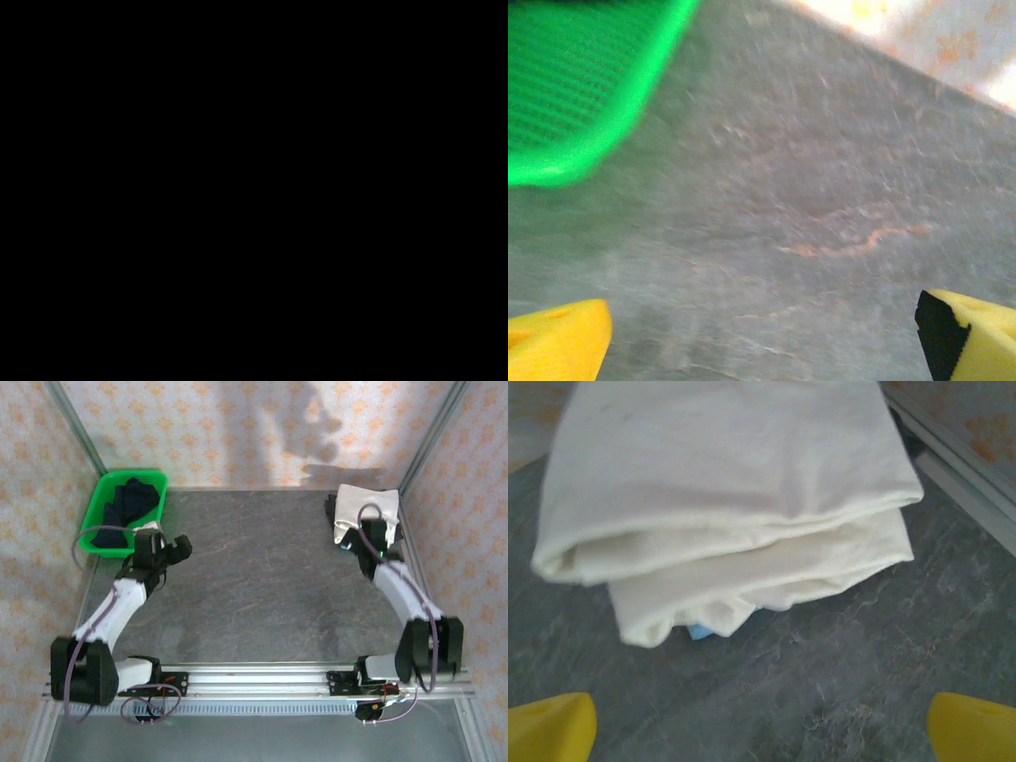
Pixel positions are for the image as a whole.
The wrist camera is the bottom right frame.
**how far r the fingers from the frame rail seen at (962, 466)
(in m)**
The fingertips are 0.319 metres from the frame rail seen at (962, 466).

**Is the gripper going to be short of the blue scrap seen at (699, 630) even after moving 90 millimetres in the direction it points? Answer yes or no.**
yes

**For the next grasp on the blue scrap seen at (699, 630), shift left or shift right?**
It's left for the blue scrap seen at (699, 630).

